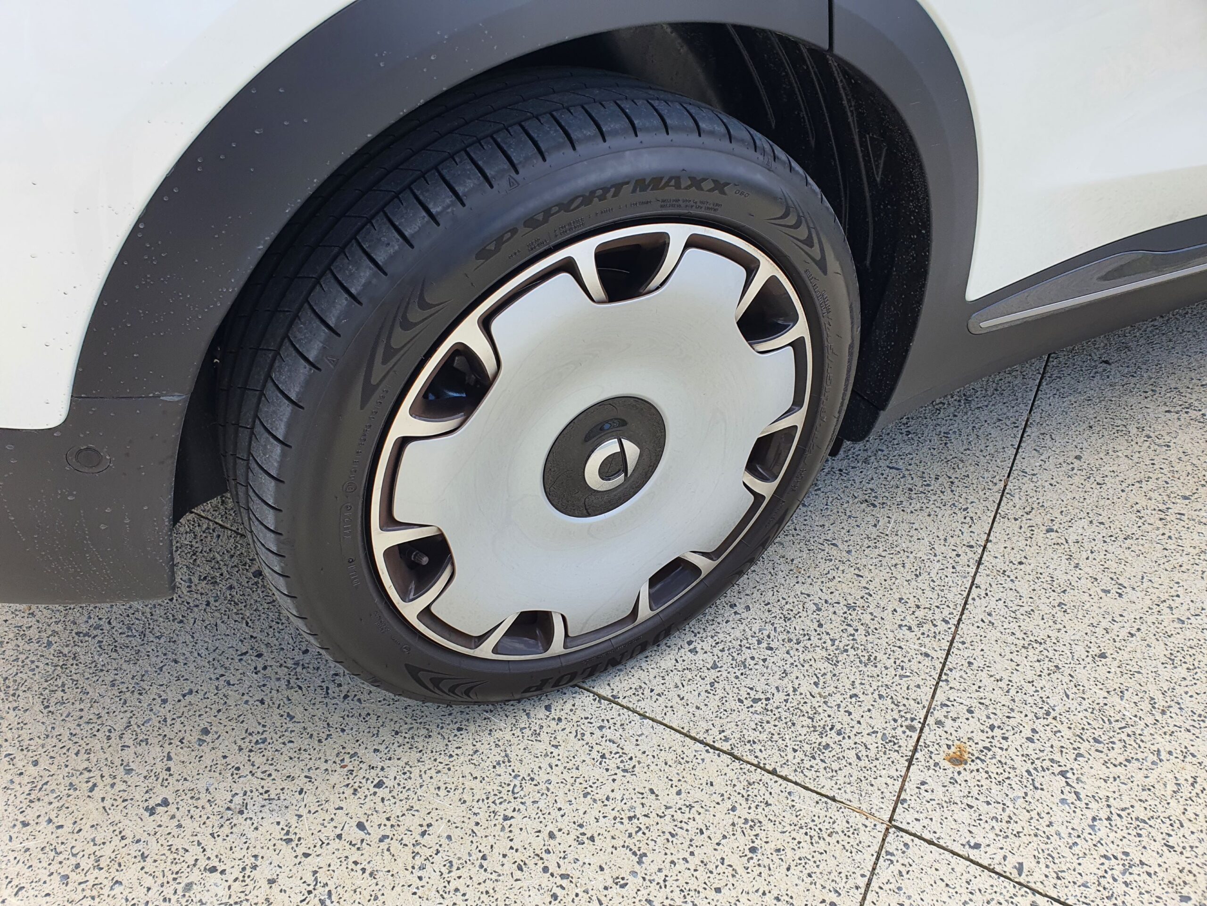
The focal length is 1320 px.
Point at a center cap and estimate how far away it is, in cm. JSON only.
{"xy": [604, 457], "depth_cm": 133.2}
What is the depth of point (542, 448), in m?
1.29
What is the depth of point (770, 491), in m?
1.51
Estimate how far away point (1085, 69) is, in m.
1.33
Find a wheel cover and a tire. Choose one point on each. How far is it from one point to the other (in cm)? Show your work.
Wheel cover: pixel (533, 434), depth: about 126.8 cm
Tire: pixel (425, 287), depth: about 111.9 cm
Offset across the image: about 14.8 cm
Depth offset = 126.8 - 111.9 = 14.9 cm
Straight-line distance = sqrt(offset across the image^2 + depth offset^2) = sqrt(14.8^2 + 14.9^2) = 21.0 cm
